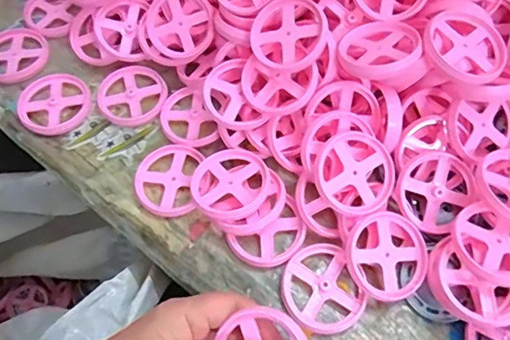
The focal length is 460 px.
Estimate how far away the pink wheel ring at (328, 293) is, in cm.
35.0
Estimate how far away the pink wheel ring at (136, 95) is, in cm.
44.2
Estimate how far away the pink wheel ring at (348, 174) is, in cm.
36.0
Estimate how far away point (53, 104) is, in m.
0.429
